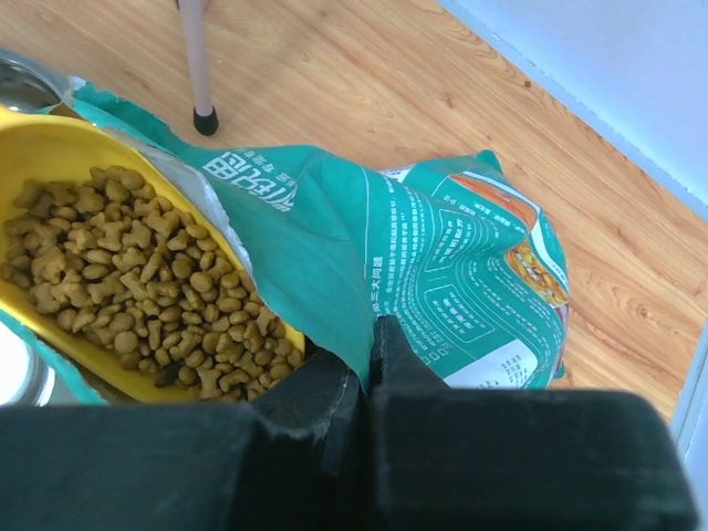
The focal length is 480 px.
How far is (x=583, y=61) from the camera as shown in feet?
1.626

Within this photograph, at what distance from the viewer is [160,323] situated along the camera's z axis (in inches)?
5.68

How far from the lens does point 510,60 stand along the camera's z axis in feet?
1.695

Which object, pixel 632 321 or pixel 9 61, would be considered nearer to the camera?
pixel 9 61

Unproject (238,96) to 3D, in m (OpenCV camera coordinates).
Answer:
(-0.103, -0.152, 0.434)

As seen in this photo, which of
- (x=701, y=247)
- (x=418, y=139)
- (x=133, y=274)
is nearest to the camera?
(x=133, y=274)

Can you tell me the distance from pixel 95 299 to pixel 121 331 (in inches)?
0.45

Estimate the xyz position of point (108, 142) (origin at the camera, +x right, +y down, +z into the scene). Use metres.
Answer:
(-0.070, -0.035, 0.141)

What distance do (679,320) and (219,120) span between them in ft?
1.771

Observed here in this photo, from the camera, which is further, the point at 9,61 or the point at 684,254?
the point at 684,254

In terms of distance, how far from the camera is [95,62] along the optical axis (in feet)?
1.345

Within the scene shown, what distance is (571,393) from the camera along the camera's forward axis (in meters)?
0.033

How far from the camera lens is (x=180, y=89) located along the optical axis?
42.3cm

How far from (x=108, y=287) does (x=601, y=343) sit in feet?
1.606

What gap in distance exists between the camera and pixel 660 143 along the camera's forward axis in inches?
20.82

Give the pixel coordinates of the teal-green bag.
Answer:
(405, 254)

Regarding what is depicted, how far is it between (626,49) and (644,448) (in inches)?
21.62

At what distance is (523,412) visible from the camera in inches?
1.28
